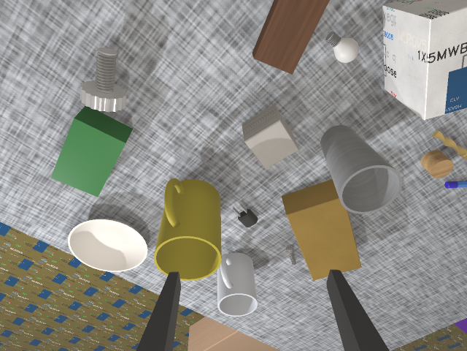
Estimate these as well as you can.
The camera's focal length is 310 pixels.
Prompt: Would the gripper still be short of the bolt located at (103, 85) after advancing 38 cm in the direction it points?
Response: No

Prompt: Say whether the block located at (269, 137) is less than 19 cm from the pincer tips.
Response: No

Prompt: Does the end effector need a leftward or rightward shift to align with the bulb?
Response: right

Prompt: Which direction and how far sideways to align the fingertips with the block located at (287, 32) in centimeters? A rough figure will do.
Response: 5 right

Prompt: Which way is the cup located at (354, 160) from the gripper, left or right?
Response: right

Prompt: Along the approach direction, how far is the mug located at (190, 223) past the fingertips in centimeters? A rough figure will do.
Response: 19

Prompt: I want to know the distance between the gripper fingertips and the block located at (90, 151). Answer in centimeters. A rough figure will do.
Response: 31

